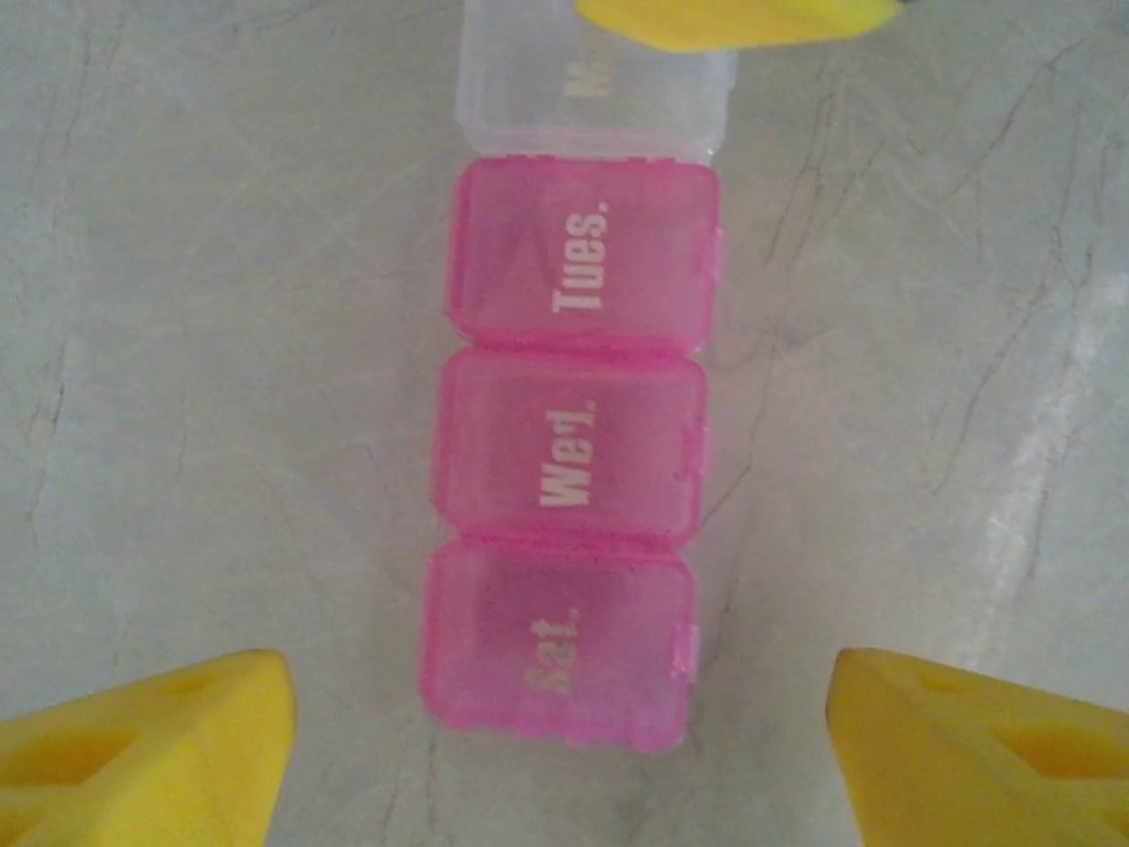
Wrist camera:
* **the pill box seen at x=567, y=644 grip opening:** 2.6 centimeters
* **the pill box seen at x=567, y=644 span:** 4.0 centimeters
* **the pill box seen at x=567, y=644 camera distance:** 10.0 centimeters
